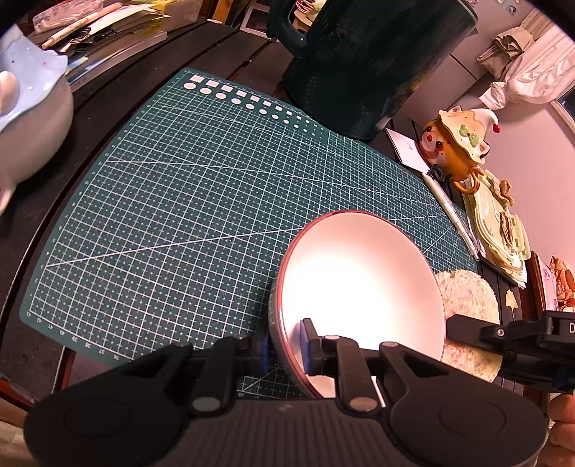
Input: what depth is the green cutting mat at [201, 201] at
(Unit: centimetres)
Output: 18.4 centimetres
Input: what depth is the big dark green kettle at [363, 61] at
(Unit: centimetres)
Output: 20.3 centimetres
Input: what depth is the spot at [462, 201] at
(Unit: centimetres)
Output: 37.0 centimetres
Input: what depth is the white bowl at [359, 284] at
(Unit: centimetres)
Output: 16.2 centimetres
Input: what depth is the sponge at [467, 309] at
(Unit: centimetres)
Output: 14.6 centimetres
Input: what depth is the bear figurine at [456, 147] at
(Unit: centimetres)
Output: 30.1 centimetres
